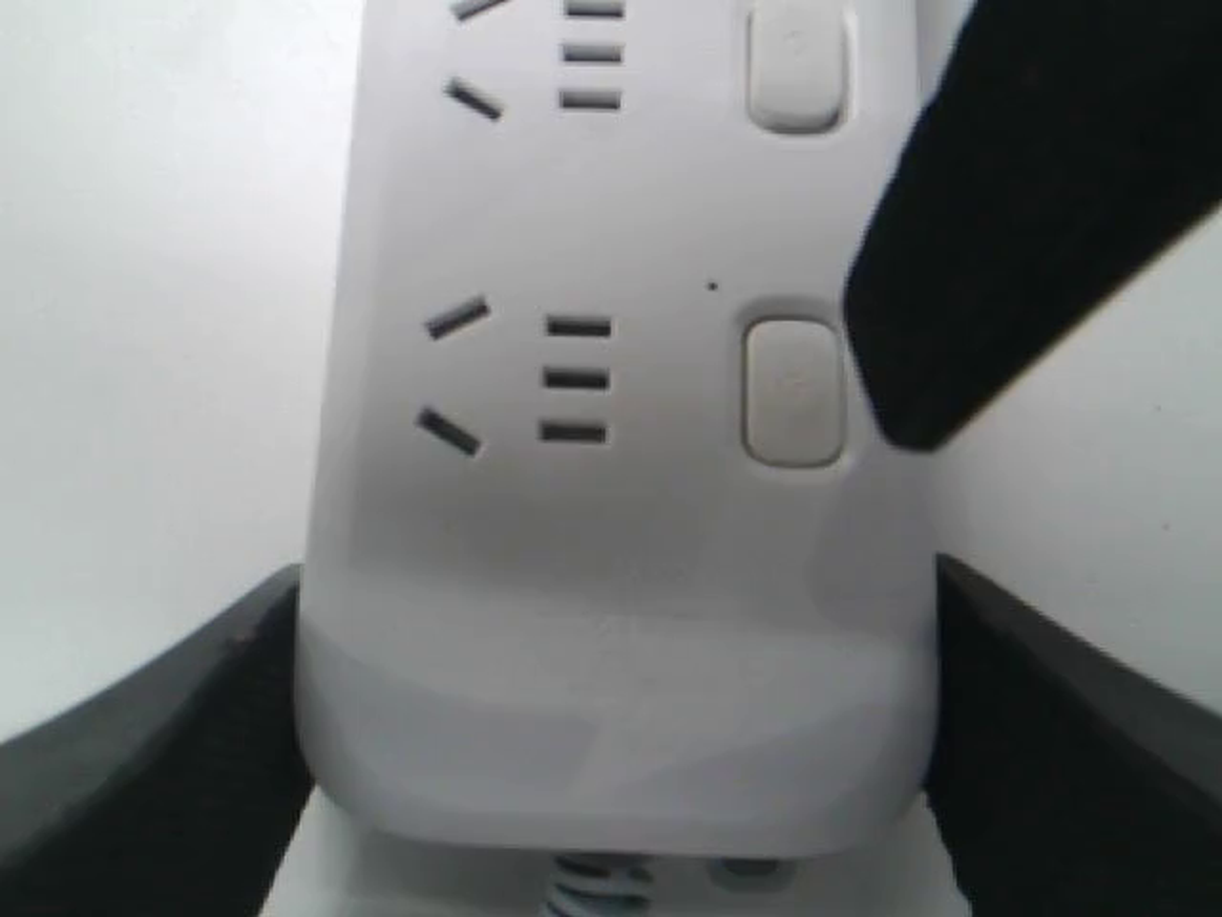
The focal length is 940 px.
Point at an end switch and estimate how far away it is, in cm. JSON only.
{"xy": [795, 394], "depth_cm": 10.3}
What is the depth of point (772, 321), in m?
0.105
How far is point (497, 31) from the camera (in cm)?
11.4
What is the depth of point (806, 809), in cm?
9.4
